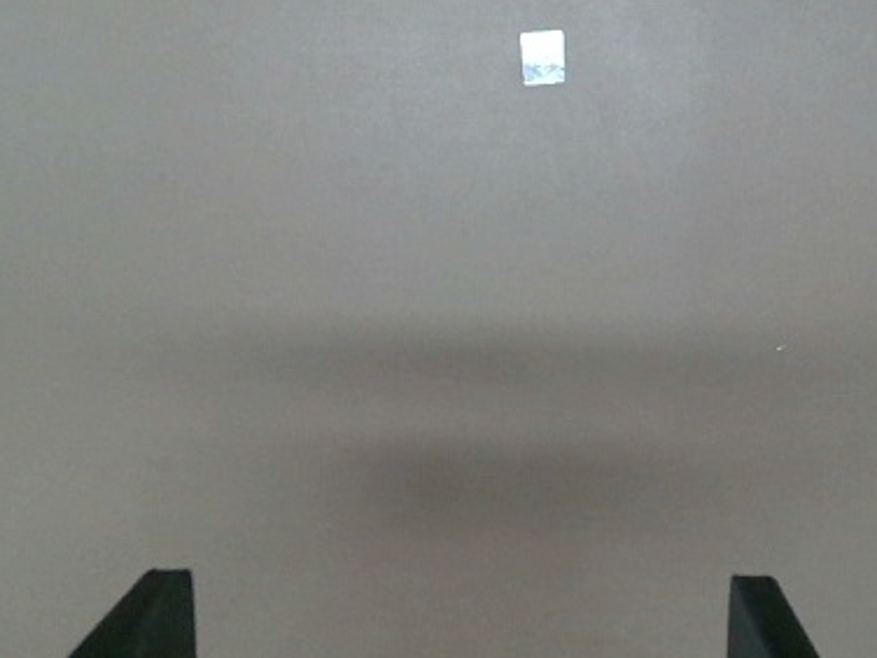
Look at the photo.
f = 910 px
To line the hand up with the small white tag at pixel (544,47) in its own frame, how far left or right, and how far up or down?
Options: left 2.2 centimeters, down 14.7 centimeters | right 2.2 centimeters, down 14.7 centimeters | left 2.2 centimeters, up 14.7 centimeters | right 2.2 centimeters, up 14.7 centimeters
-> right 2.2 centimeters, up 14.7 centimeters
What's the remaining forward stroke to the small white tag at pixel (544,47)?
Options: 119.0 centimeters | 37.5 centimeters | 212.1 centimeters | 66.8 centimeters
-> 37.5 centimeters
